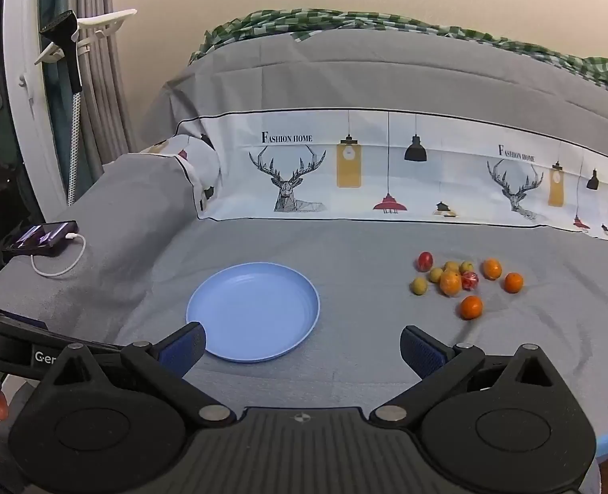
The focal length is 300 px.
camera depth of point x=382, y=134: 672 mm
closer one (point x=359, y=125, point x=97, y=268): Point x=97, y=268
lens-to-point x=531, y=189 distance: 632 mm
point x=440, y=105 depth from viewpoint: 619 mm
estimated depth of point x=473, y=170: 659 mm
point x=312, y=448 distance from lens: 46 mm
